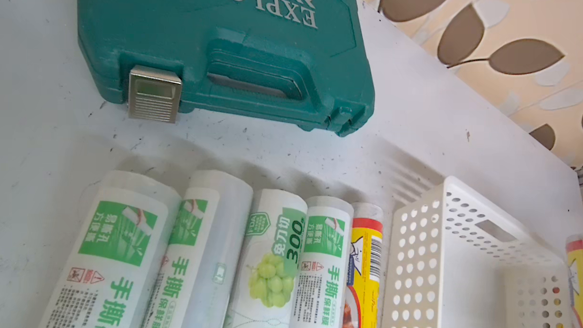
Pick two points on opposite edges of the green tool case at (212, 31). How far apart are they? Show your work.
Real size ≈ 24.2 cm
Edge pixels: (78, 31), (360, 31)
Apparent size = 360 − 78 = 282 px
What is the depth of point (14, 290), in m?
0.187
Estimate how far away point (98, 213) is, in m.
0.181
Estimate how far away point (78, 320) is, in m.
0.163
